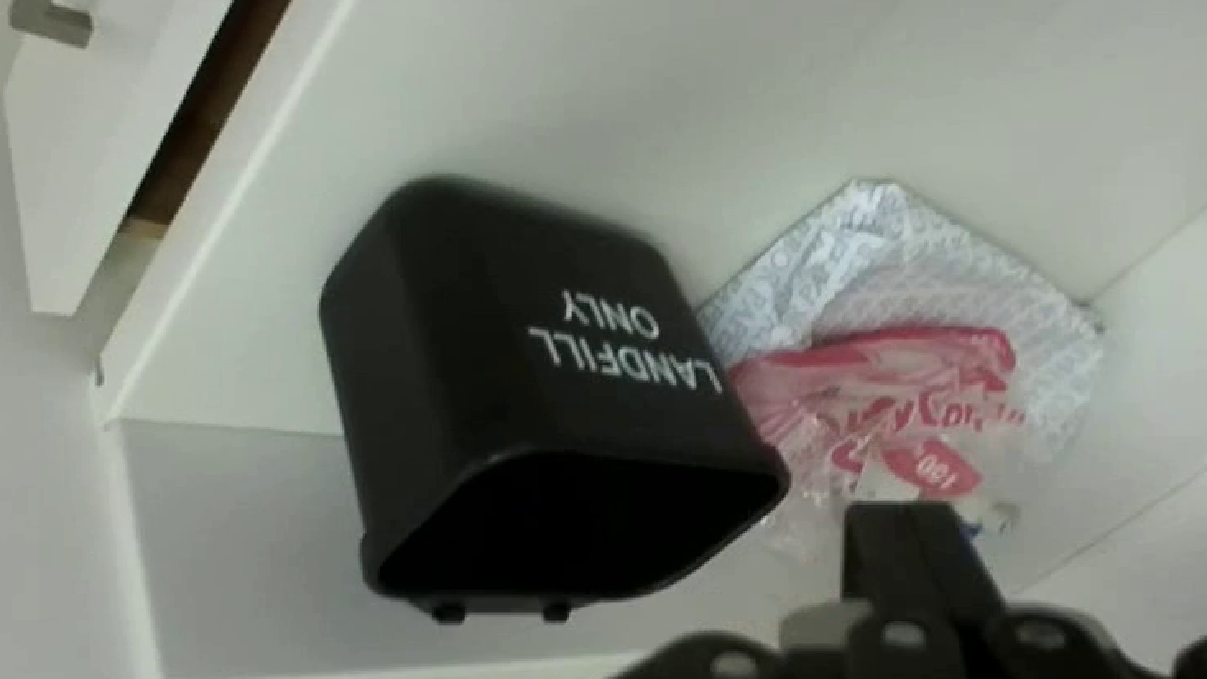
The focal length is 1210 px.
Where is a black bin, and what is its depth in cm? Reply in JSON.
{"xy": [554, 369], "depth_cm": 49.4}
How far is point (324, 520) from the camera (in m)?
0.670
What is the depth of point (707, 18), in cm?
53.0
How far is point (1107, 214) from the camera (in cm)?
79.5
